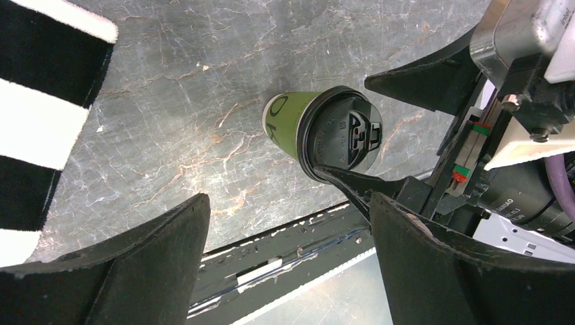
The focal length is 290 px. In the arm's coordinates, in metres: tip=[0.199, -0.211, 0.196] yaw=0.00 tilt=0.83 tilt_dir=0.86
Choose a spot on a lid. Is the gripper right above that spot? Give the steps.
Lid: at (344, 138)
Where the gripper would land: (182, 140)
Error right in the picture ≈ 0.106 m
Error up in the picture ≈ 0.008 m
Picture right, in the arm's axes = (cos(yaw), sin(yaw)) = (cos(0.00), sin(0.00)) = (1.000, 0.000)
Picture up, in the arm's axes = (-sin(yaw), cos(yaw)) = (0.000, 1.000)
Move = error right × picture right + error up × picture up = 0.106 × (1.000, 0.000) + 0.008 × (0.000, 1.000) = (0.106, 0.008) m
New position = tip + move = (0.199, -0.211) + (0.106, 0.008) = (0.305, -0.203) m
Length of the move = √(0.106² + 0.008²) = 0.106 m
Lined up (within 0.02 m)? 0.106 ≥ 0.02, so no
